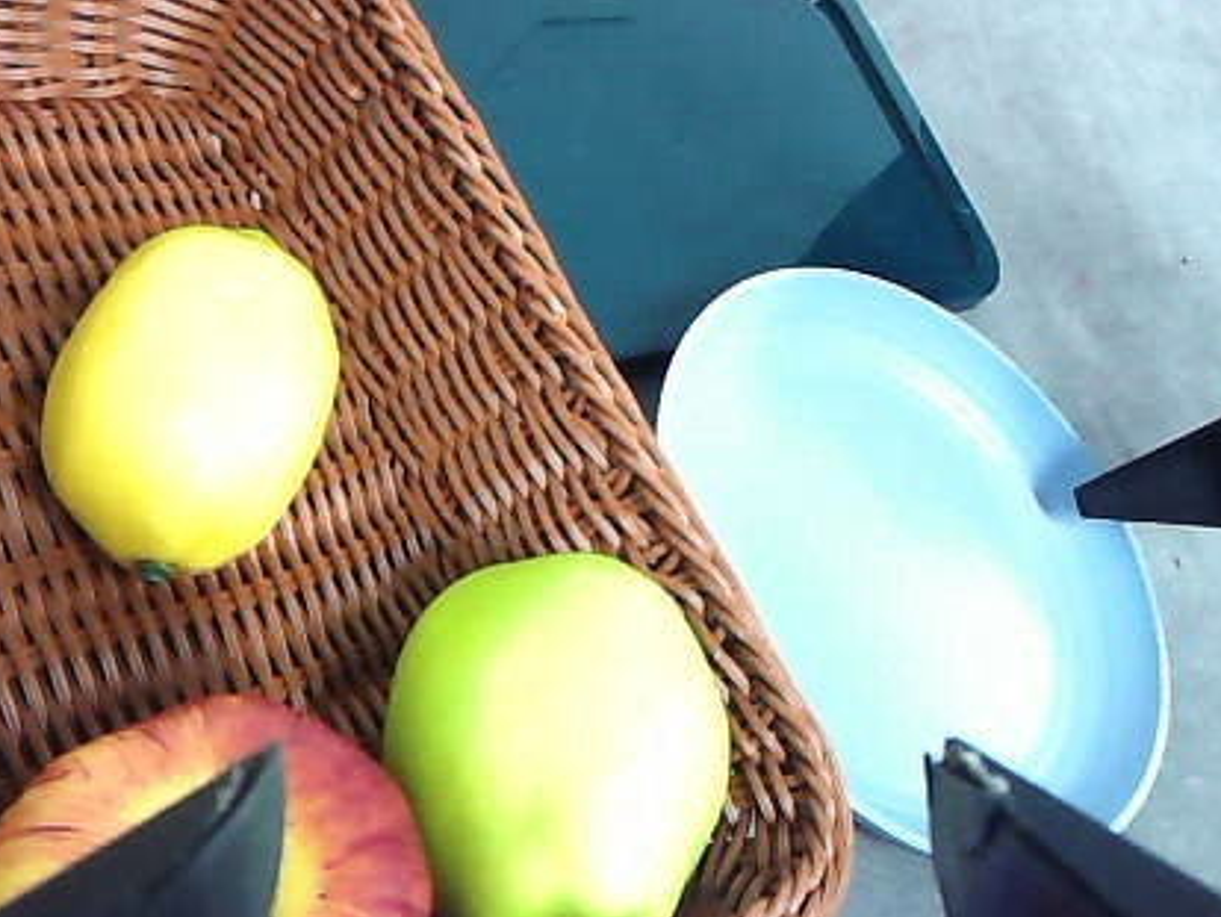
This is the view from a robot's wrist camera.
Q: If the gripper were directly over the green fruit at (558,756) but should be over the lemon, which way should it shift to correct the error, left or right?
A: left
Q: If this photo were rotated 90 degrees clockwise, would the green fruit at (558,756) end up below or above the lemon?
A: below
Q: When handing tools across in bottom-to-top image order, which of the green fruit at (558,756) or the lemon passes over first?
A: the green fruit
